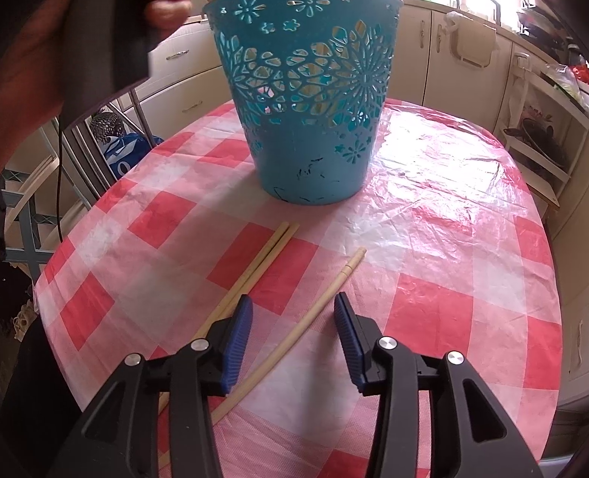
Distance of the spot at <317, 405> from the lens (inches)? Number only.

3.6

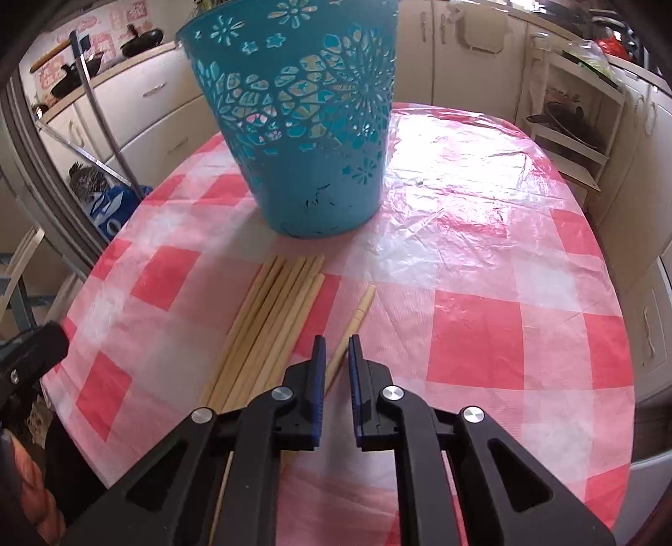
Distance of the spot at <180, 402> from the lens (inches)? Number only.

4.6

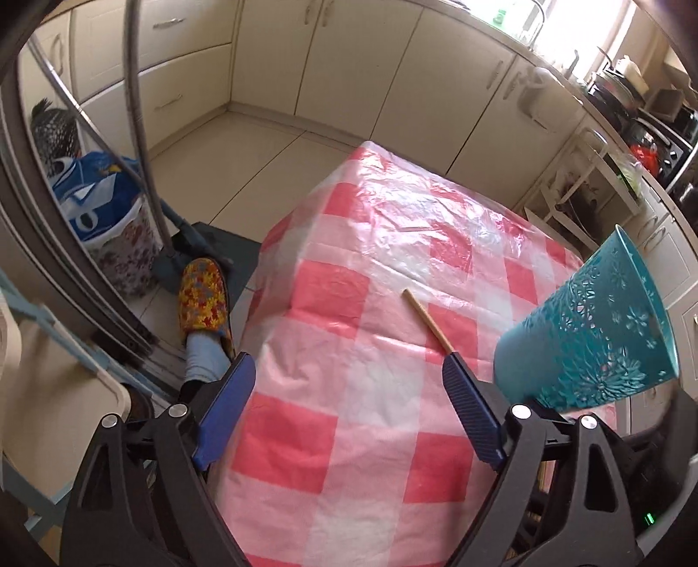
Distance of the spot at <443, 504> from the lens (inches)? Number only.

5.4

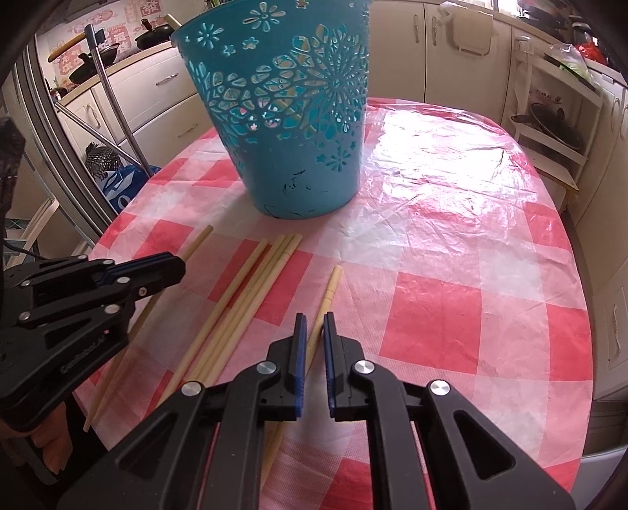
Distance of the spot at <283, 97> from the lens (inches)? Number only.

4.1

